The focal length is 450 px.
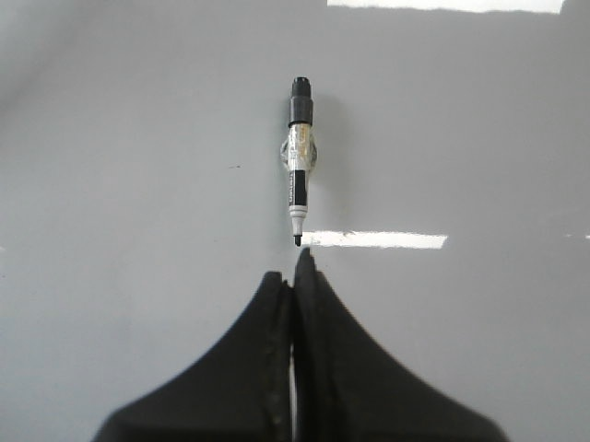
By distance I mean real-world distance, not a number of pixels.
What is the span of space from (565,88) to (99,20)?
416mm

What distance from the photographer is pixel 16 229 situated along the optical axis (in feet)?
1.168

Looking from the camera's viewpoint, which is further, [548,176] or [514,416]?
[548,176]

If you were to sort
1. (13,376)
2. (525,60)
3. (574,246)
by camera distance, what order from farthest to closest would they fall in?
1. (525,60)
2. (574,246)
3. (13,376)

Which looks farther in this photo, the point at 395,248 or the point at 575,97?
the point at 575,97

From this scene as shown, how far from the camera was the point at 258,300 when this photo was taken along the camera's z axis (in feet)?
0.349

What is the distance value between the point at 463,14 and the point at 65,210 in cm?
38.4

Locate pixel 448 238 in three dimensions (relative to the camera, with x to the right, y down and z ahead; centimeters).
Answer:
(12.6, 3.2, 37.5)

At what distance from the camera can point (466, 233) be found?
37.7 centimetres

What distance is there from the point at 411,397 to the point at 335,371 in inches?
0.50

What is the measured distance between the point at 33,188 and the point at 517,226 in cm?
39.5

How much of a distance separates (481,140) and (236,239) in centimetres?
22.7

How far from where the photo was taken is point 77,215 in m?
0.361

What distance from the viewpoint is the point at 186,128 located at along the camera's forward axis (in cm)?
38.1

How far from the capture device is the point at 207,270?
0.360m

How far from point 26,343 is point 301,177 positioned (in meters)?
0.242

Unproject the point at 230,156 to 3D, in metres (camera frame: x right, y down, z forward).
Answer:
(-0.054, -0.037, 0.378)

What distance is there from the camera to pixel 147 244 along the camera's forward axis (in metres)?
0.361

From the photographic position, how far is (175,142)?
378mm

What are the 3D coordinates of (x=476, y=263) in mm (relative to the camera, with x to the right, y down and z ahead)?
(148, 52, 372)

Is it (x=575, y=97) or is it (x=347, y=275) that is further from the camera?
(x=575, y=97)

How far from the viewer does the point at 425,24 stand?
41.3 centimetres

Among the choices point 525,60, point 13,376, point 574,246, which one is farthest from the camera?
point 525,60
